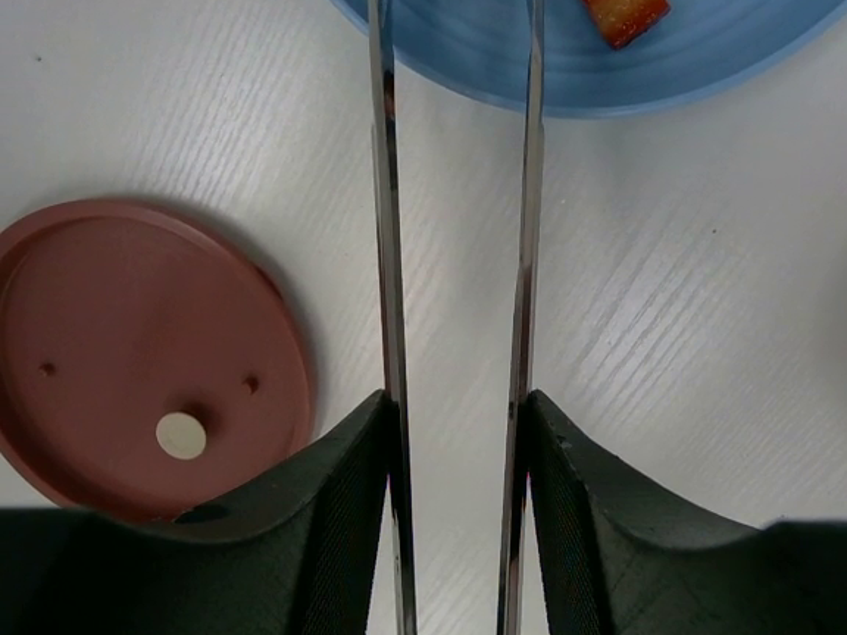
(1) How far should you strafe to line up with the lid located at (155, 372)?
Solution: Left: 4.9 in
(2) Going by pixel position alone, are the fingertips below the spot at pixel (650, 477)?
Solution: No
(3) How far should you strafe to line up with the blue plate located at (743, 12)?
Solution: Right: 3.4 in
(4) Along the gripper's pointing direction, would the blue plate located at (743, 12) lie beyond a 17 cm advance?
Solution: No
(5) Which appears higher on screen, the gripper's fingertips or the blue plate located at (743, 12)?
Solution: The blue plate located at (743, 12)
